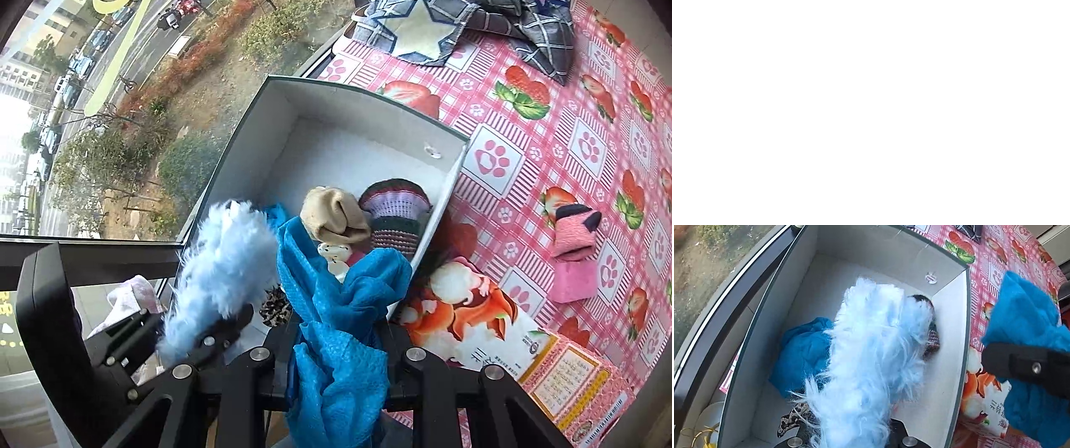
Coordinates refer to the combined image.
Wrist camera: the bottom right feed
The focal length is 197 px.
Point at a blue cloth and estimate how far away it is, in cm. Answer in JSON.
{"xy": [803, 354], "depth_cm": 19.1}
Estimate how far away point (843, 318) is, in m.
0.096
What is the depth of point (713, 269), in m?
0.719
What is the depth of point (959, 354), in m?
0.189
